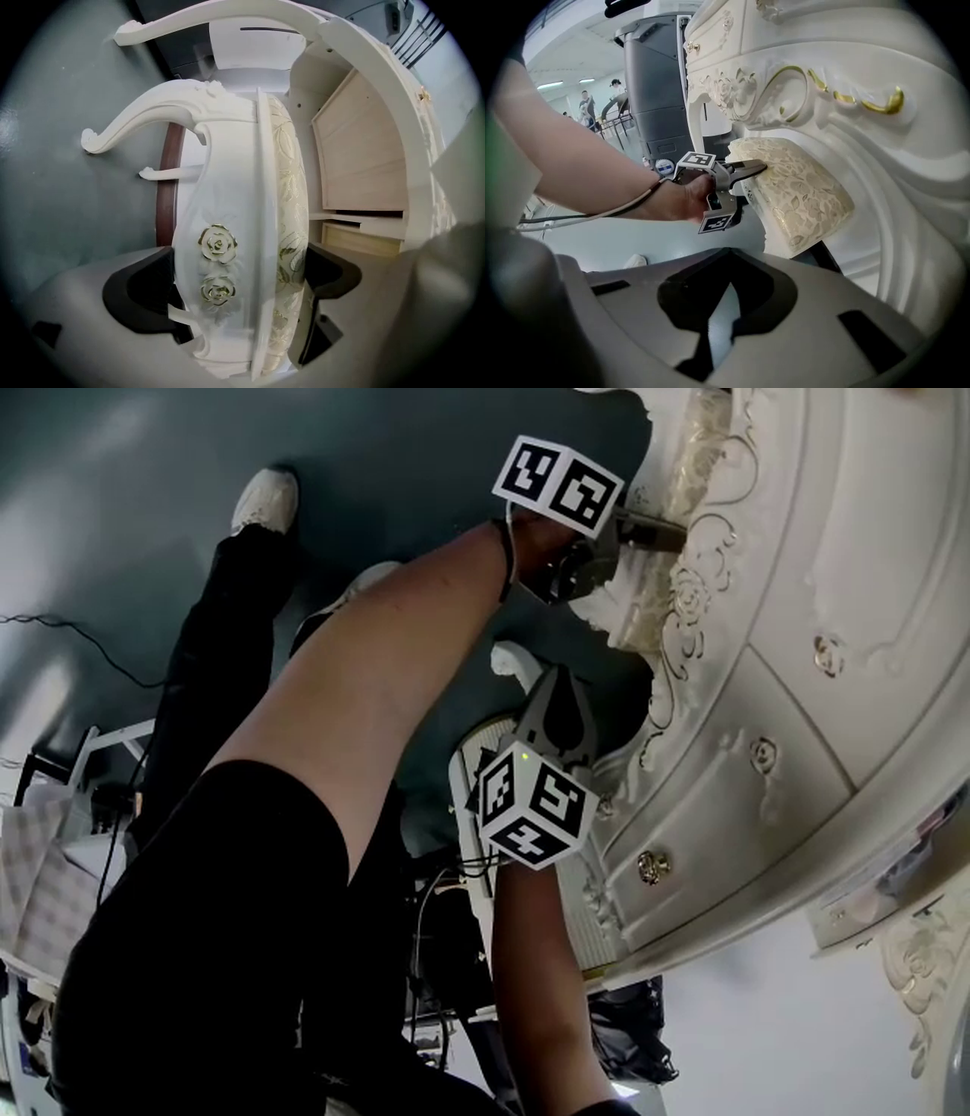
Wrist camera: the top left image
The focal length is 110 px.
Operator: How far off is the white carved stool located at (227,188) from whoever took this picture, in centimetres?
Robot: 8 cm.
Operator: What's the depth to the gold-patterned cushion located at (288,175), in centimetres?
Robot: 9 cm.
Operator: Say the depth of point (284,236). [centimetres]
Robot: 8 cm.
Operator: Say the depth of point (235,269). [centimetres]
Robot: 7 cm.
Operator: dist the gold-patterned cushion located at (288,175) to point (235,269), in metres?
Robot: 0.08 m.
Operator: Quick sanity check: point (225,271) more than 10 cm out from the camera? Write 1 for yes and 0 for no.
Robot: 0
